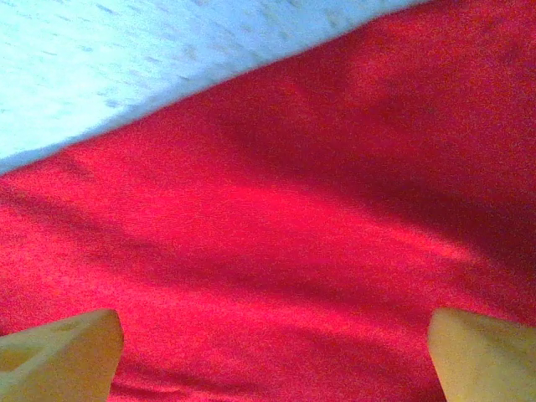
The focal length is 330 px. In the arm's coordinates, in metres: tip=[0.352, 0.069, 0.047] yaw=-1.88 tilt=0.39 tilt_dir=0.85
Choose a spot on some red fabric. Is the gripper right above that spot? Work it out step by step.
Red fabric: pixel (276, 229)
Spot straight below the gripper: (306, 268)
Error right in the picture ≈ -0.012 m
Error up in the picture ≈ 0.014 m
Picture right, in the arm's axes = (cos(yaw), sin(yaw)) = (cos(-1.88), sin(-1.88)) = (-0.304, -0.953)
Picture up, in the arm's axes = (-sin(yaw), cos(yaw)) = (0.953, -0.304)
Move = error right * picture right + error up * picture up = -0.012 * (-0.304, -0.953) + 0.014 * (0.953, -0.304) = (0.017, 0.007) m
Target = tip + move = (0.352, 0.069) + (0.017, 0.007) = (0.369, 0.076) m
Distance to move = sqrt(0.017^2 + 0.007^2) = 0.018 m
Lined up (within 0.02 m)? 0.018 < 0.02, so yes
